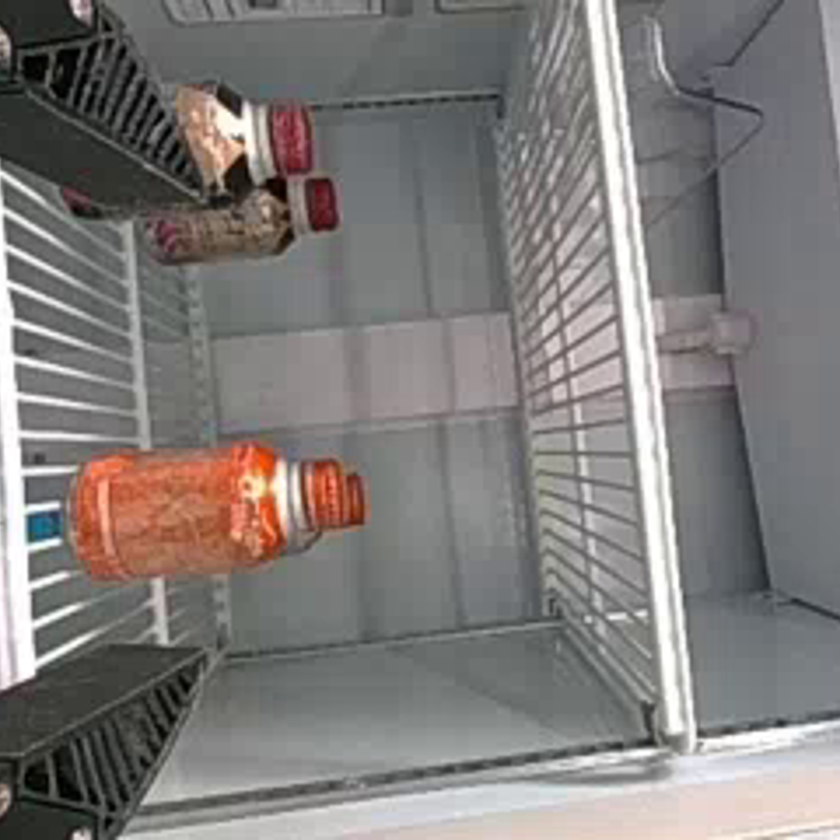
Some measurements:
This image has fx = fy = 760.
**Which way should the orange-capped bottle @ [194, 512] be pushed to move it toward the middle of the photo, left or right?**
right

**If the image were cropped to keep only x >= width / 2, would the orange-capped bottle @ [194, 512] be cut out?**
yes

